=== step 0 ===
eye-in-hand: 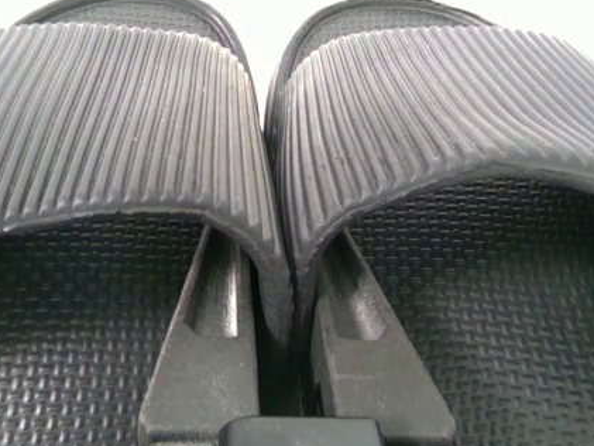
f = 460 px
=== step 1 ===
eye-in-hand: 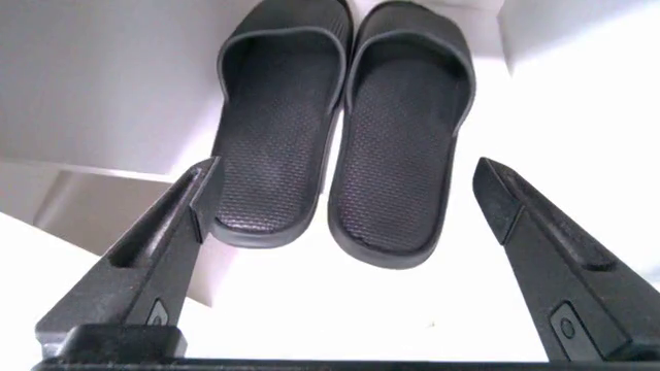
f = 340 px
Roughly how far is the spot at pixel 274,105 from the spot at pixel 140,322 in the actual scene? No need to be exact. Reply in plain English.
160 millimetres or so.
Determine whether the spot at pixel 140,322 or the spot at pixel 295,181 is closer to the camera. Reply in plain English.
The spot at pixel 140,322 is closer.
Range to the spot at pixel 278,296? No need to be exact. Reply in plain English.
Depth: 372 millimetres.
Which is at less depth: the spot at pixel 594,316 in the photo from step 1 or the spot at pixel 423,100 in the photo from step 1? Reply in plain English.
The spot at pixel 594,316 in the photo from step 1, by the look of it.
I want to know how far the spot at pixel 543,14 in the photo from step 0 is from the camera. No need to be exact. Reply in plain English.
Estimated at 345 millimetres.
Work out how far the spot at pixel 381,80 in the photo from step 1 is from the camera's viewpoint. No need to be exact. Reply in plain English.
Estimated at 209 millimetres.
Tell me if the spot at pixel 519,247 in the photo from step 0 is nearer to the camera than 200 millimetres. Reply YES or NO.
YES
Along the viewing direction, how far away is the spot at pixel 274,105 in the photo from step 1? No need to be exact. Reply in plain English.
I'd say 208 millimetres.
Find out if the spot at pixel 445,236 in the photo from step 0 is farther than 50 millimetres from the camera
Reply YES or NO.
YES
